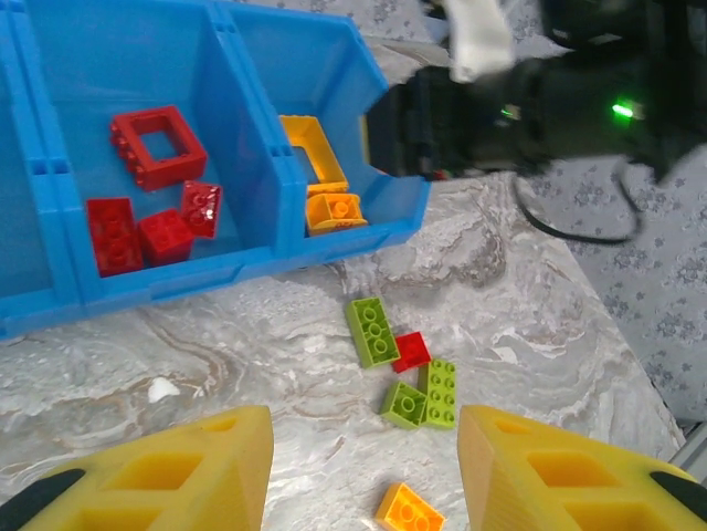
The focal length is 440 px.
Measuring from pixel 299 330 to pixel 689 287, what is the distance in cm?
55.5

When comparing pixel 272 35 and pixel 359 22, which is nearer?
pixel 272 35

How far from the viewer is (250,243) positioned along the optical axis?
0.40 m

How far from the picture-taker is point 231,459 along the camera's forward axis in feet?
0.22

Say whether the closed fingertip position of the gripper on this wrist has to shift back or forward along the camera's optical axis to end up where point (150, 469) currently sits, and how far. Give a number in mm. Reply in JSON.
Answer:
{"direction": "back", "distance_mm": 23}

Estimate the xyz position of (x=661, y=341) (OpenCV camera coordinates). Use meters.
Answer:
(0.454, 0.113, 0.644)

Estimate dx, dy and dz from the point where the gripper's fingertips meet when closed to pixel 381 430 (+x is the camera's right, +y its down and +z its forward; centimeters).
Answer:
(1.9, 11.4, 29.8)

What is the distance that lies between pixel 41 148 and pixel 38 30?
0.466ft

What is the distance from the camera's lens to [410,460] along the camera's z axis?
15.34 inches

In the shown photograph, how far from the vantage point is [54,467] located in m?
0.28

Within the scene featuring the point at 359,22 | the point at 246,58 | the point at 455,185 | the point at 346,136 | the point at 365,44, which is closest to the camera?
the point at 246,58

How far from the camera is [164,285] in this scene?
31.5 centimetres

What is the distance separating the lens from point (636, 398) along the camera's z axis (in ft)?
1.85

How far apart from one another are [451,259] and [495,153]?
28.5cm

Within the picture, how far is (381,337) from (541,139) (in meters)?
0.25

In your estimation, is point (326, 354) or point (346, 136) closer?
point (326, 354)

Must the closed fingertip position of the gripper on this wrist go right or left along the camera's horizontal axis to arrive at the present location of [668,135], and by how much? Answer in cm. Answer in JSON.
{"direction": "right", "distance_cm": 13.6}

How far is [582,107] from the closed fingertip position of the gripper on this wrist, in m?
0.19

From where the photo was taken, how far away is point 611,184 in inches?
25.92

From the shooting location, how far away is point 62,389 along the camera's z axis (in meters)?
0.30

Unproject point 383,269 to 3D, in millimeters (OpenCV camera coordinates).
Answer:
(27, 3, 477)

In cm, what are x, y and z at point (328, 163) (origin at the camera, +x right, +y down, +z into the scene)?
(-3.3, -11.4, 48.0)

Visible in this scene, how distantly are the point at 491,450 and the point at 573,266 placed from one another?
2.096ft

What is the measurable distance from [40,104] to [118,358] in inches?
7.15

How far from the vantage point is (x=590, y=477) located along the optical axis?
67 millimetres

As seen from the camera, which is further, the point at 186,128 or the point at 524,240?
the point at 524,240

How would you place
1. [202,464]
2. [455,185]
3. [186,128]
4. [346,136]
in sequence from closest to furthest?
[202,464] < [186,128] < [346,136] < [455,185]
